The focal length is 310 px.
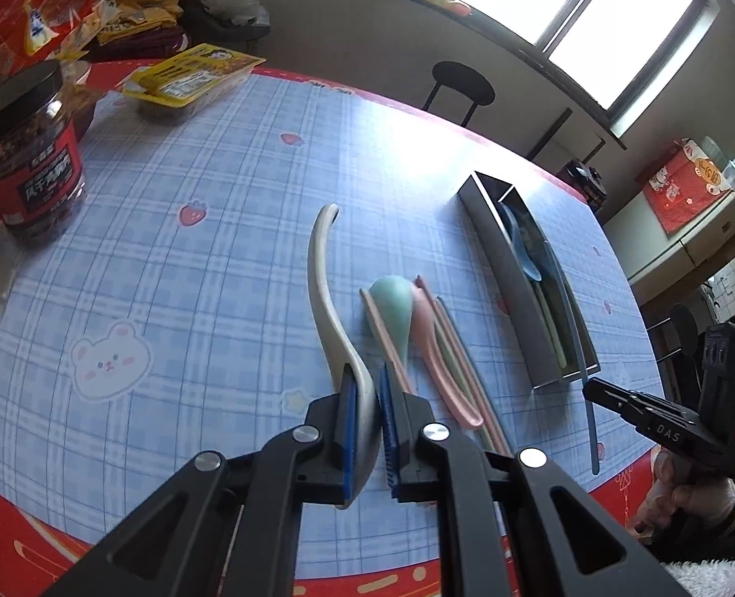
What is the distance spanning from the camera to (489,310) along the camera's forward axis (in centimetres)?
30.8

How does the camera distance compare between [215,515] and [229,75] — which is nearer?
[215,515]

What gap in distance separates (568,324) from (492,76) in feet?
4.009

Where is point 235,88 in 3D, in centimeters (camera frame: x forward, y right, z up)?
(35.0, -19.1, 30.4)

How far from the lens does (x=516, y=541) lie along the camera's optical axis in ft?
0.168

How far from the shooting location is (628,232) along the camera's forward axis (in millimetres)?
1402

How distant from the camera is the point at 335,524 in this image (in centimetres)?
16.4

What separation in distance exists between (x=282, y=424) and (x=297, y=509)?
13.7cm

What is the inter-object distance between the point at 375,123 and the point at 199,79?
263 mm

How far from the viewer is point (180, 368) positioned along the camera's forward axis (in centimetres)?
17.7

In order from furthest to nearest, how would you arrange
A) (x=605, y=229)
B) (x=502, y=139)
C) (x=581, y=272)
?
(x=605, y=229), (x=502, y=139), (x=581, y=272)

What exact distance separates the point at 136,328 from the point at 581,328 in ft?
1.411

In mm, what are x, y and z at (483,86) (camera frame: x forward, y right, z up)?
(890, 423, 766)

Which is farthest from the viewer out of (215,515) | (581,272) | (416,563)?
(581,272)

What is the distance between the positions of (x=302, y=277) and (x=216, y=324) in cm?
7.7

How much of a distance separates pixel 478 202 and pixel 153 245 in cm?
35.2

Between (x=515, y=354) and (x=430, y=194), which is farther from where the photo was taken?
(x=430, y=194)

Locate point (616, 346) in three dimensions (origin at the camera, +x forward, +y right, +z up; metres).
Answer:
(0.394, 0.411, -0.079)

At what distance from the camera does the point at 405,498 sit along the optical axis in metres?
0.068

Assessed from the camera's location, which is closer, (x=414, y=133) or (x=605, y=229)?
(x=414, y=133)

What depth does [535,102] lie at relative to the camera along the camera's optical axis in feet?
3.581

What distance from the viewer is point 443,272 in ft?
1.011

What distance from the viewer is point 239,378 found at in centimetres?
19.0
